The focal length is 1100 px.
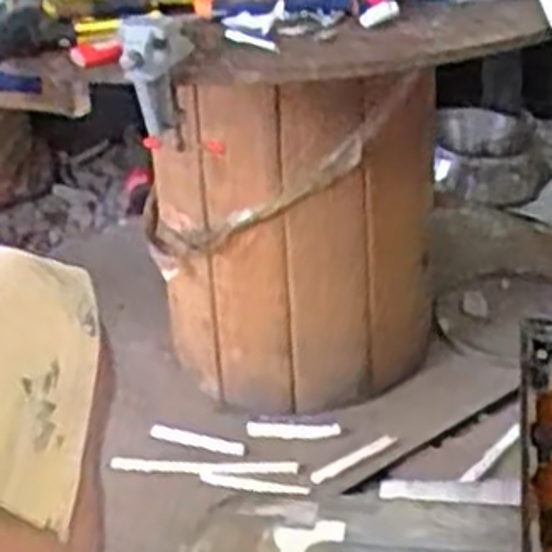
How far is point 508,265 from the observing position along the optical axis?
1360mm

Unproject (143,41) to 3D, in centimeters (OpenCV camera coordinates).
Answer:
(-8.8, -15.6, 72.3)

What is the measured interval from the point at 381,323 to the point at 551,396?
482 millimetres

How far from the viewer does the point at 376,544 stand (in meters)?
0.62

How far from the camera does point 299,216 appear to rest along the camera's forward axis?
40.23 inches

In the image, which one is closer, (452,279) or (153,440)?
(153,440)

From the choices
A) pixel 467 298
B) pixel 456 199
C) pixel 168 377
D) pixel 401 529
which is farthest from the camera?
pixel 456 199

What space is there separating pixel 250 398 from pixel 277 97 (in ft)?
1.13

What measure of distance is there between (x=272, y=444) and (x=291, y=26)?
48.0 centimetres

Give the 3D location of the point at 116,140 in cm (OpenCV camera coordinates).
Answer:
(-25.7, -21.9, 176.4)

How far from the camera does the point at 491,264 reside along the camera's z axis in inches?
53.02

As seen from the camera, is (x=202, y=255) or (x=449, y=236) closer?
(x=202, y=255)

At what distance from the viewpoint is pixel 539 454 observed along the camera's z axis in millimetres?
605

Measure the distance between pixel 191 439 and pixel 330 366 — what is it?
15.8cm

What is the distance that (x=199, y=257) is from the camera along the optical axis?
1101mm

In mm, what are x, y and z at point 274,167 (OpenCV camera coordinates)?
(-2, -100, 1011)

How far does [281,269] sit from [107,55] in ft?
1.21

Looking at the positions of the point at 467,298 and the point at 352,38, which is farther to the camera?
the point at 467,298

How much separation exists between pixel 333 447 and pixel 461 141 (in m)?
0.70

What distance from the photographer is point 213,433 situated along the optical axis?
113.7 cm

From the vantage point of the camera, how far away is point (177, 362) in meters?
1.20

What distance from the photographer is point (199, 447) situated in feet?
3.67

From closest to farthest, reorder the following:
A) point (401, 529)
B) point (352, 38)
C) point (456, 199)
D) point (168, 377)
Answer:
point (401, 529)
point (352, 38)
point (168, 377)
point (456, 199)
